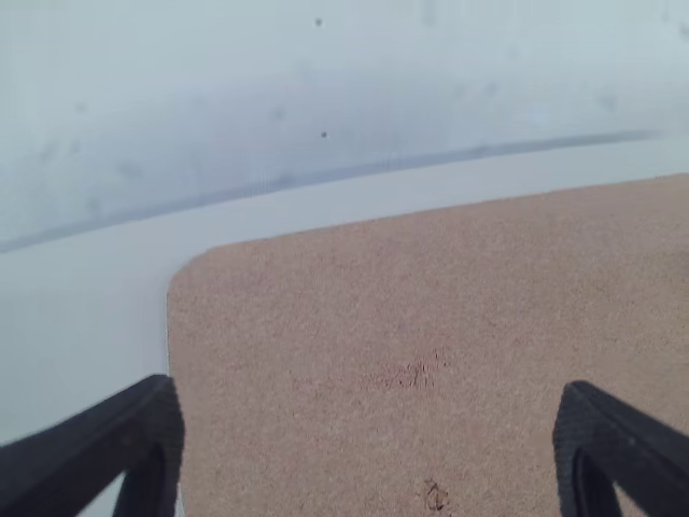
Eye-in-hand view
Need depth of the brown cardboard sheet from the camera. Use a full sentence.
The distance between the lens and the brown cardboard sheet is 31.3 cm.

